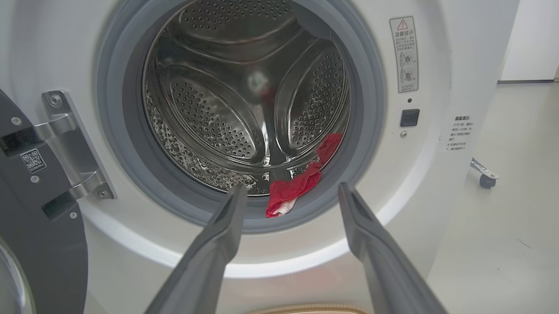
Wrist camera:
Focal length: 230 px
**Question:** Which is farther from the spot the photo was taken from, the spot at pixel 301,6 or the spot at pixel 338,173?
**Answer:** the spot at pixel 338,173

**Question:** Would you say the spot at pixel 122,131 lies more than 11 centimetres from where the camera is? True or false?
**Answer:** true

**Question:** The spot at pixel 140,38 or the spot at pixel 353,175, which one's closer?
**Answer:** the spot at pixel 140,38

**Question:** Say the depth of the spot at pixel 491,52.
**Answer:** approximately 25.0 centimetres

